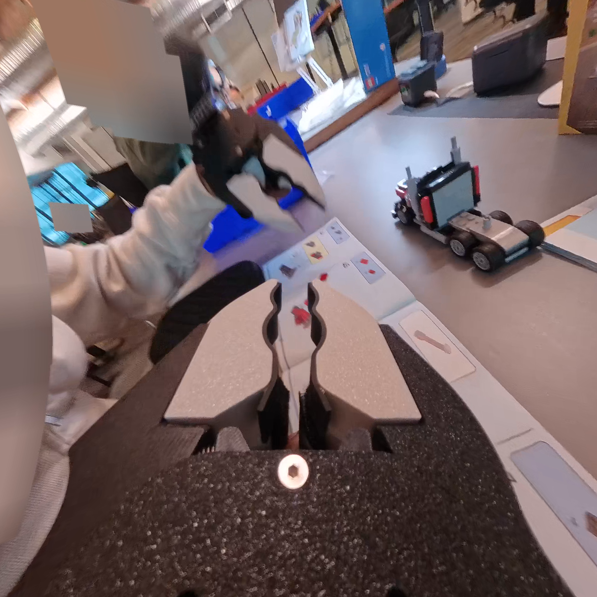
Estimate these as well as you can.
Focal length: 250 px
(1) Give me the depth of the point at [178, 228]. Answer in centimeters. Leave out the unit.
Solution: 34.8
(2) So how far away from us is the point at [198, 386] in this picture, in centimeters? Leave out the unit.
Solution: 7.1
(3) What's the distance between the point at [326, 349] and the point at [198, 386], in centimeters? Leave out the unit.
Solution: 4.1
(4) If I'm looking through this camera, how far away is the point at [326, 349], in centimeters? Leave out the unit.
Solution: 8.4
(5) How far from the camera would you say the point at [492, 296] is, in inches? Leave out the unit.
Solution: 6.7
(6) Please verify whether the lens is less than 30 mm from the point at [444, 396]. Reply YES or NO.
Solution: NO.
